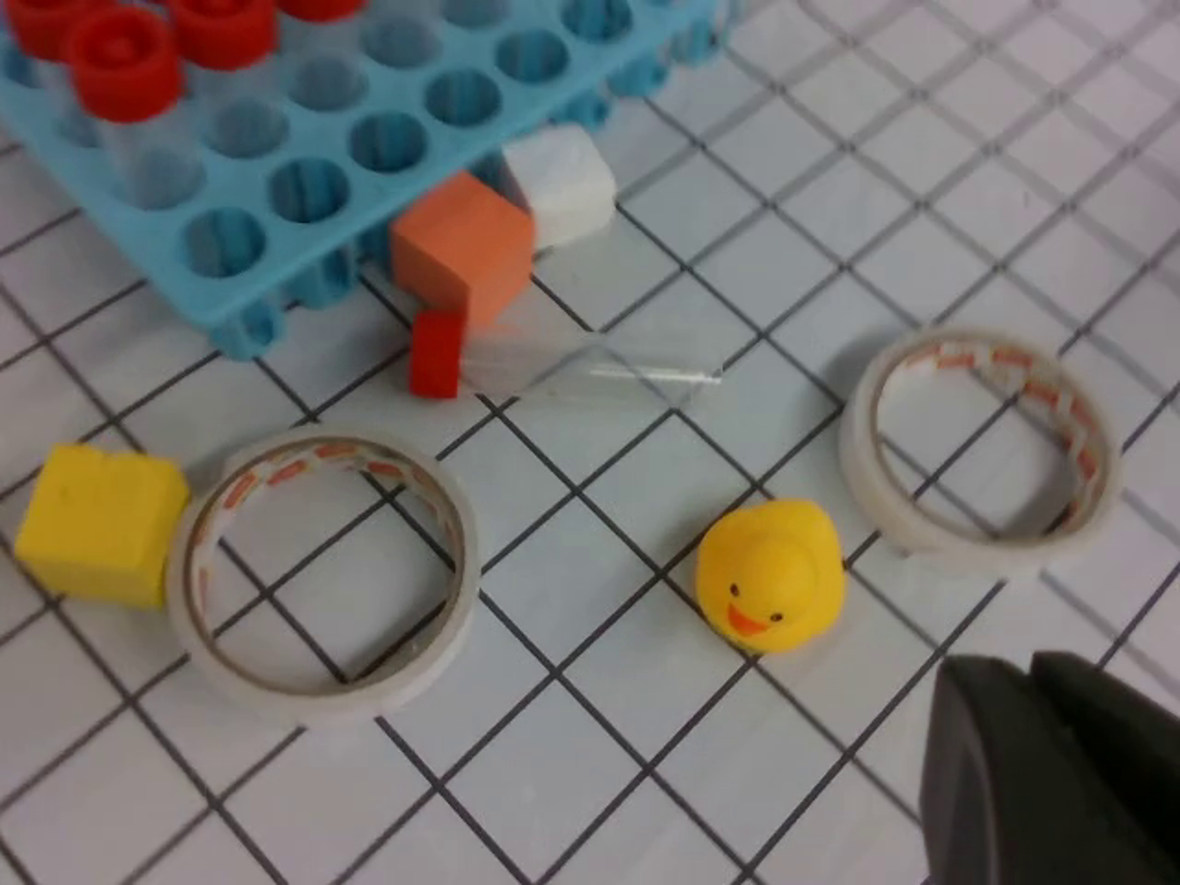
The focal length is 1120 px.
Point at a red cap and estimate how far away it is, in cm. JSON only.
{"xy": [120, 54], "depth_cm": 31.9}
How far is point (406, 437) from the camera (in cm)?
38.4
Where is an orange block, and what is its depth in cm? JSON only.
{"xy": [461, 244], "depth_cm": 38.4}
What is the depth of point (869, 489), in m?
0.38
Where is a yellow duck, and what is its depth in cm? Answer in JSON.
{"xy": [767, 557], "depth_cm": 33.6}
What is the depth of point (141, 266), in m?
0.35
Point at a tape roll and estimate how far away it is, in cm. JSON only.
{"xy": [277, 461], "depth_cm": 36.0}
